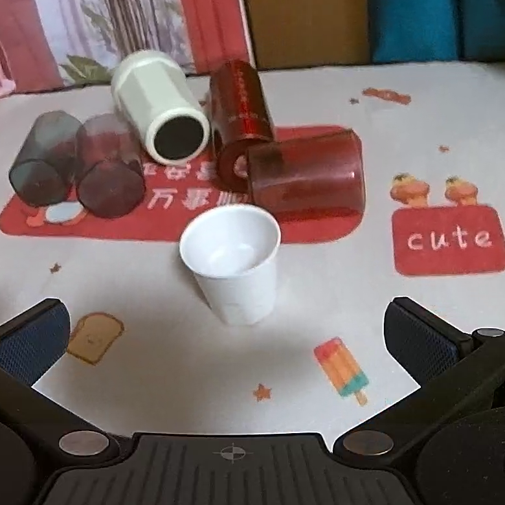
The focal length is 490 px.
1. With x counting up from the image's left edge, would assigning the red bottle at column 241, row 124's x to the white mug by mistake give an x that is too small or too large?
Too large.
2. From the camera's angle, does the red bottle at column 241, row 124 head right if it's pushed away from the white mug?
Yes.
